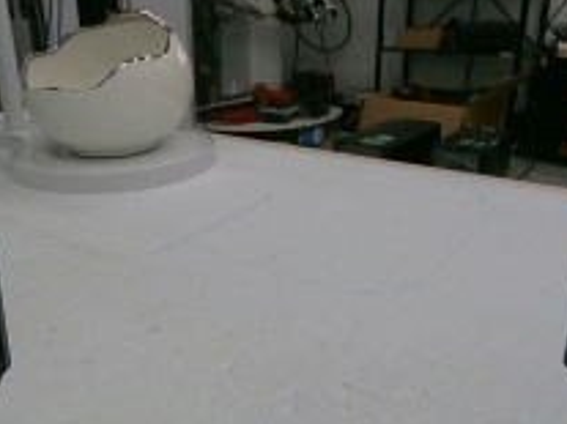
| the spot at pixel (23, 176) depth (centimeters) | 43.3 |
| the white mat at (256, 302) compared to the spot at pixel (543, 94), nearer | white mat at (256, 302) |
| more distant of the spot at pixel (69, 354) / the spot at pixel (412, 274) | spot at pixel (412, 274) |
| the spot at pixel (242, 332) range from camera (centimeters) | 24.6 |
